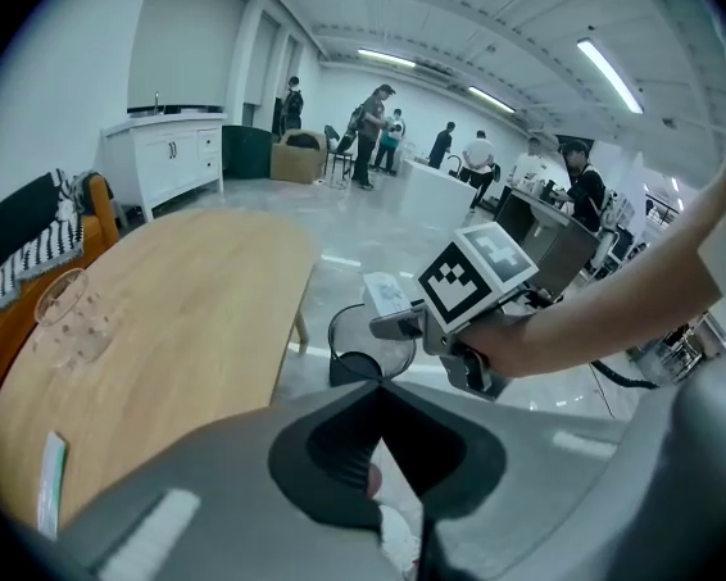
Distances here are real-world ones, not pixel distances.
Distance between the spot at (304, 249) and the spot at (241, 248) please
Answer: 127 millimeters
Does the spot at (241, 248) appear deeper in the image than the spot at (278, 372)? (yes/no)
Answer: yes
Say the depth of the spot at (480, 166).
Answer: 2950 millimeters
What's the range from the camera to the spot at (304, 249)?
Answer: 391 millimeters
Does the spot at (246, 131) lie beyond 3000 millimeters of the camera? (yes/no)
Answer: no
